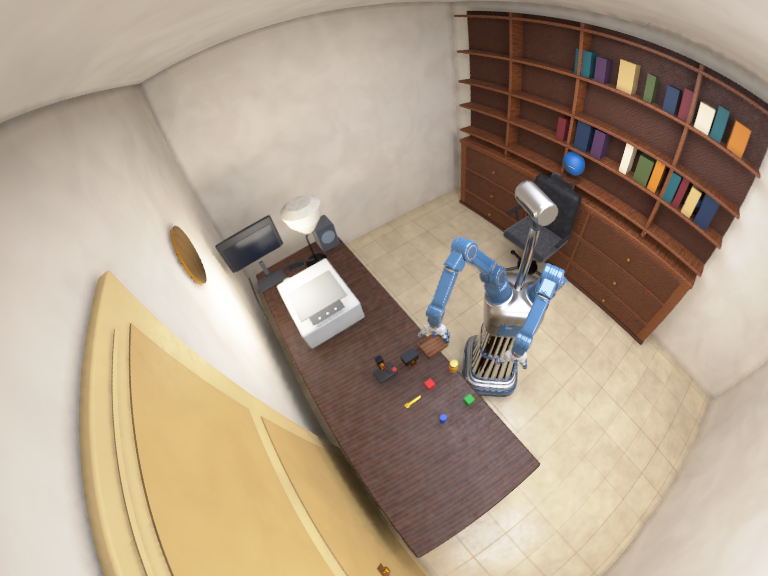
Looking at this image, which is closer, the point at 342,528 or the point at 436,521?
the point at 342,528

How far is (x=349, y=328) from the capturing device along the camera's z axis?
2034 millimetres

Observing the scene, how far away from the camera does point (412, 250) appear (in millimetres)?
3529

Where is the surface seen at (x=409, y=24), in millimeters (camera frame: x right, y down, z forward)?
(264, -2729, 2225)

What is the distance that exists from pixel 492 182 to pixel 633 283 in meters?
1.96

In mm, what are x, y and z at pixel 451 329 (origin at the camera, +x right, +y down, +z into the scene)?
(648, 398, 2790)

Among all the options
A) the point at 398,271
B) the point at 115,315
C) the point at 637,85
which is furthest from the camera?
the point at 398,271

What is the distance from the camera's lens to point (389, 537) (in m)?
1.44

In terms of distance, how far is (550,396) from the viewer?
2201 mm

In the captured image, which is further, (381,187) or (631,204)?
(381,187)

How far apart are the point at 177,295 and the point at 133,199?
462mm

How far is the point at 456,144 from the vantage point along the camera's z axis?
3681 millimetres

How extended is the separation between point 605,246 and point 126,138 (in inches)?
142.59

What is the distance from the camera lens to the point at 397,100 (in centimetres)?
281.6

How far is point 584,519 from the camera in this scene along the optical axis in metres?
1.46

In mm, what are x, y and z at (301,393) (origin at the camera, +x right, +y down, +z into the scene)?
(-737, 942, 2478)

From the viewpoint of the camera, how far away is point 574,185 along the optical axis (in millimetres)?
2420

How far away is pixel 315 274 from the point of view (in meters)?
2.15

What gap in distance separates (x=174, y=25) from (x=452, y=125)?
3.58 meters

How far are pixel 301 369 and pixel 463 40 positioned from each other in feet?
12.04

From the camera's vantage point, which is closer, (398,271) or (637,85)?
(637,85)

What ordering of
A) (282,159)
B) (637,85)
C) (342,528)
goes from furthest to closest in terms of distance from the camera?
1. (282,159)
2. (637,85)
3. (342,528)

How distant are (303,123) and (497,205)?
2386 millimetres
